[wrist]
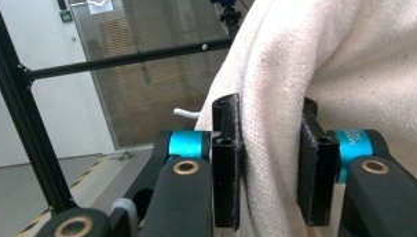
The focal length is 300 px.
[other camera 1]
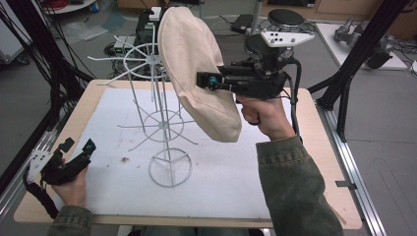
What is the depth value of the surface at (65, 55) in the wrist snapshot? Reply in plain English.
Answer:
I'd estimate 8.6 ft.
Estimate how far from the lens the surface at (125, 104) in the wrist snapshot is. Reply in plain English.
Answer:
I'd say 9.1 ft.
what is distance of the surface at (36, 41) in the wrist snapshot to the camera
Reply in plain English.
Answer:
8.6 ft, roughly.
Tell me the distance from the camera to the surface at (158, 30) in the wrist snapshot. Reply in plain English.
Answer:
Roughly 8.2 ft.
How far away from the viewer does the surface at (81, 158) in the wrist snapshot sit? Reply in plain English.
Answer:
It's roughly 9.8 ft from the lens.
